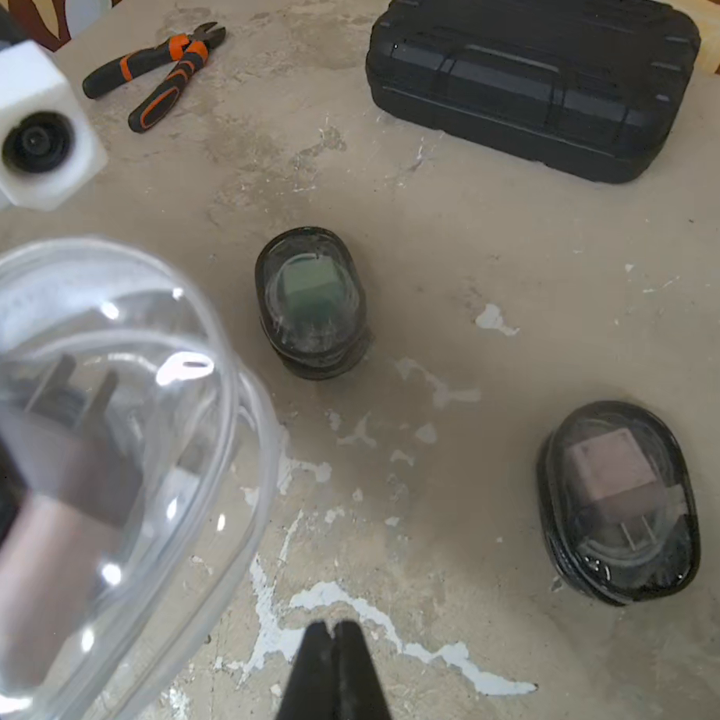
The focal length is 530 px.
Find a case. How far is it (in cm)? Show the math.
Pixel: (547, 71)
Edge pixels: (384, 14), (678, 108)
Span in the image = sqrt((678 - 384)^2 + (108 - 14)^2) = 309 px
Real span ≈ 24.0 cm
Depth = focal length * real span / span in the image = 530 * 24.0 / 309 = 41.2 cm
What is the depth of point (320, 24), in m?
0.565
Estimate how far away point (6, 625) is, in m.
0.091
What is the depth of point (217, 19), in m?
0.587
